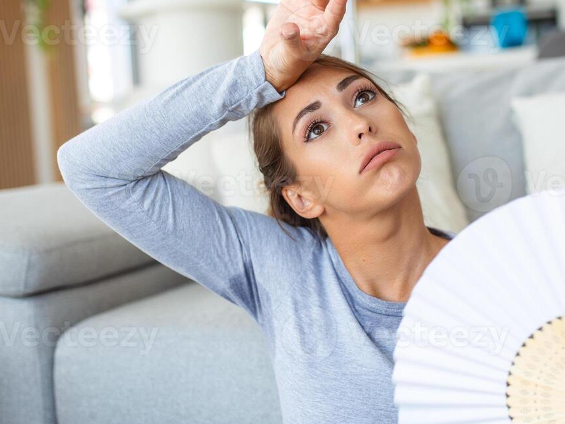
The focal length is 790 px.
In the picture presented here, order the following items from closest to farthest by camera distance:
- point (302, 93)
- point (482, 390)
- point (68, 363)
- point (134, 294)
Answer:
point (482, 390), point (302, 93), point (68, 363), point (134, 294)

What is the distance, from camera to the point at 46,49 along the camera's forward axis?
20.1 ft

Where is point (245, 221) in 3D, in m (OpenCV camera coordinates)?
(-0.06, 0.02, 1.31)

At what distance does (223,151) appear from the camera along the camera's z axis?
6.47ft

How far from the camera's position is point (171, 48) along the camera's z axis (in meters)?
3.22

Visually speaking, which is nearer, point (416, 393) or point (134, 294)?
point (416, 393)

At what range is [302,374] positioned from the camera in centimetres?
120

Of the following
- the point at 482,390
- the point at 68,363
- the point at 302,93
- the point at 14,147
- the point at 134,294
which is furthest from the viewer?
the point at 14,147

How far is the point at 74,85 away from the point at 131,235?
559 cm

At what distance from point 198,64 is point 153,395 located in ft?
6.05

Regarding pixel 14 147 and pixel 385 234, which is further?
pixel 14 147

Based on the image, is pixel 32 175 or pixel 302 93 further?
pixel 32 175

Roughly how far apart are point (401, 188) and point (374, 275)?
183mm

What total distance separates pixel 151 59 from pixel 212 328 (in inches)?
77.0

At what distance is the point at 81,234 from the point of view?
1.80 metres

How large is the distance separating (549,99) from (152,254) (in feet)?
3.69

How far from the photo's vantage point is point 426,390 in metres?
0.97

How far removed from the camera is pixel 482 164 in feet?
6.51

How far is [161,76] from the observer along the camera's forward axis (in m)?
3.25

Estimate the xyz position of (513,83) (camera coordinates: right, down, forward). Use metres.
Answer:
(0.63, -0.35, 2.09)

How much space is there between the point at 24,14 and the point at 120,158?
528cm

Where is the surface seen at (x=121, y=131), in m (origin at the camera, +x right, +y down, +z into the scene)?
(-0.24, -0.12, 1.20)

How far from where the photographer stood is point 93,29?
261 inches
